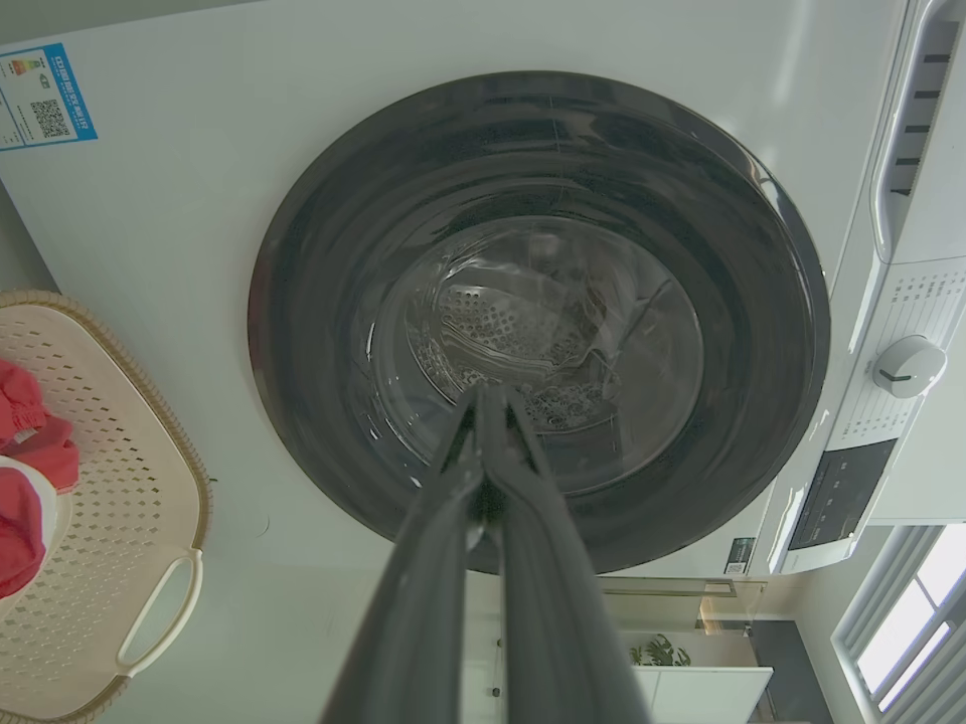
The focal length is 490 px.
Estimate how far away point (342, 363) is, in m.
0.453
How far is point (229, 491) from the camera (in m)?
0.588
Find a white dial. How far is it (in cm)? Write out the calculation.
Location: (911, 363)
Edge pixels: (888, 391), (931, 343)
Apparent size = sqrt((931 - 888)^2 + (391 - 343)^2) = 64 px
Actual size ≈ 5.3 cm
Distance from the camera = focal length * actual size / apparent size = 490 * 5.3 / 64 = 40.6 cm
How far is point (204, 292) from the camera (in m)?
0.444
